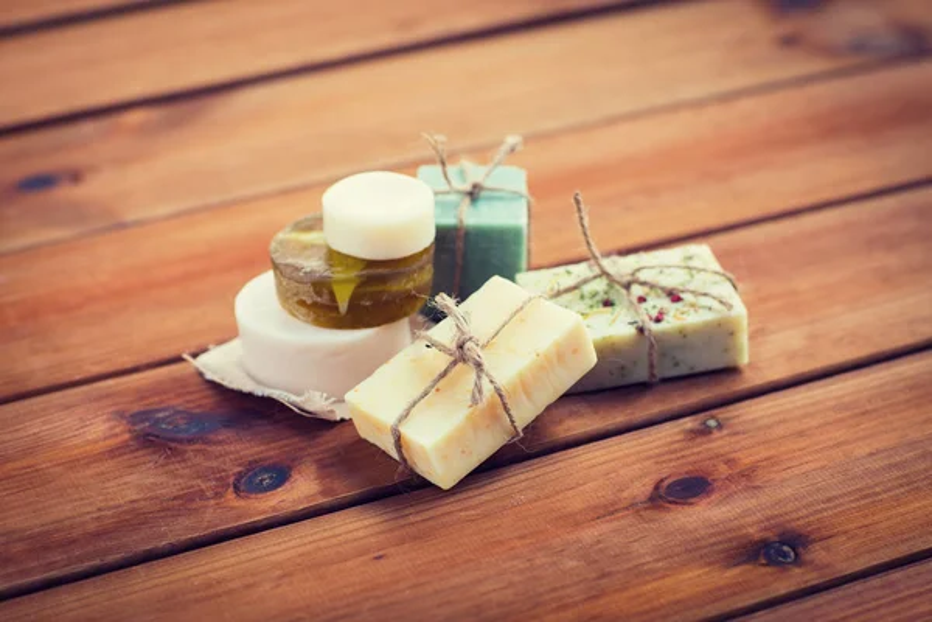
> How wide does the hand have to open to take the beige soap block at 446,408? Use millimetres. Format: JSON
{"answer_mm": 50}
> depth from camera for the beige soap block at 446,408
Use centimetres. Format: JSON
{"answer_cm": 70.1}
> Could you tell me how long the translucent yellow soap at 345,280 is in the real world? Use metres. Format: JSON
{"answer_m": 0.060}
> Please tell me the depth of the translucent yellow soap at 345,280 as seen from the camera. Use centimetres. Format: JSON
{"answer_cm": 72.2}
